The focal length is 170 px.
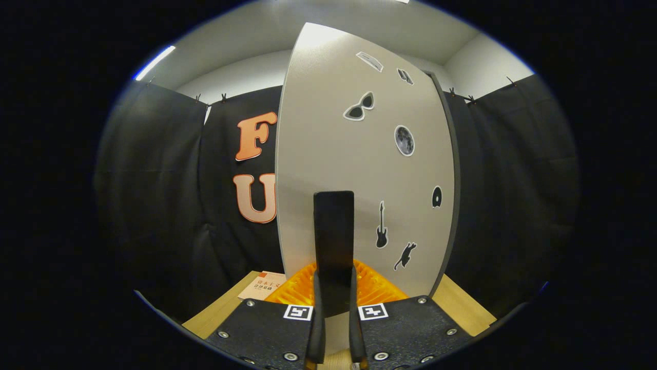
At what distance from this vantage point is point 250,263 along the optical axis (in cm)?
80.3

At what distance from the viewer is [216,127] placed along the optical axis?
32.00 inches

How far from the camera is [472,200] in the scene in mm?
712

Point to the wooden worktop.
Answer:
(462,308)

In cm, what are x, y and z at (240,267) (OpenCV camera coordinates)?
(-56.4, 52.8, 80.6)

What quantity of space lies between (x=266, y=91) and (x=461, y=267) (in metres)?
1.748

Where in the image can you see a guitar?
[381, 228]

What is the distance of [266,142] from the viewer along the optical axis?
787 mm

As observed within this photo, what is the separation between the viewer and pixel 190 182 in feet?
2.382

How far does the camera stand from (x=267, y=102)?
79.9 cm

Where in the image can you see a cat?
(406, 255)

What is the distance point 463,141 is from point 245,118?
1.285 metres

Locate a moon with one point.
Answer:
(404,140)

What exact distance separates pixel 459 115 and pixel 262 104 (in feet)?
3.923

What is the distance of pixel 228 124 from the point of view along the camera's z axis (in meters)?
0.819

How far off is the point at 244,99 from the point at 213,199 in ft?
2.460

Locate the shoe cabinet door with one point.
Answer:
(328, 154)

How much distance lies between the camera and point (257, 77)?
0.847m

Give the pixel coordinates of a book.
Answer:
(264,288)

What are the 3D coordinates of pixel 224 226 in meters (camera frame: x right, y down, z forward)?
(-0.638, 0.234, 0.811)
